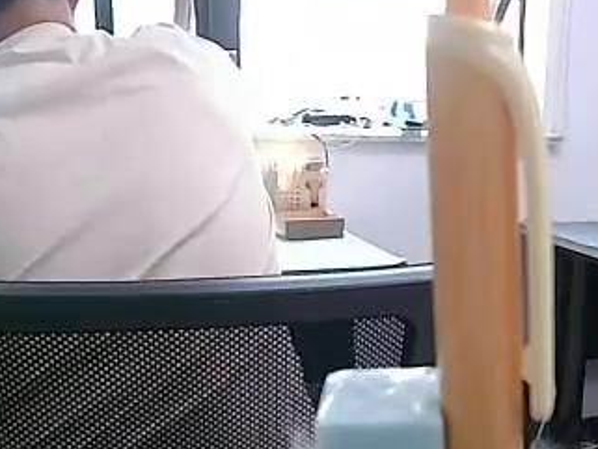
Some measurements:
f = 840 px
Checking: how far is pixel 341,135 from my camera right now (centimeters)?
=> Approximately 275.3 centimeters.
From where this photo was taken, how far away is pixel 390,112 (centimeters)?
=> Approximately 278.4 centimeters.
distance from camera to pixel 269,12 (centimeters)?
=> Approximately 269.5 centimeters.
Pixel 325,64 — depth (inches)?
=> Approximately 107.8 inches.
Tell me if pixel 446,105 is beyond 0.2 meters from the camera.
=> No.
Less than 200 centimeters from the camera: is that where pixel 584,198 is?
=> No.
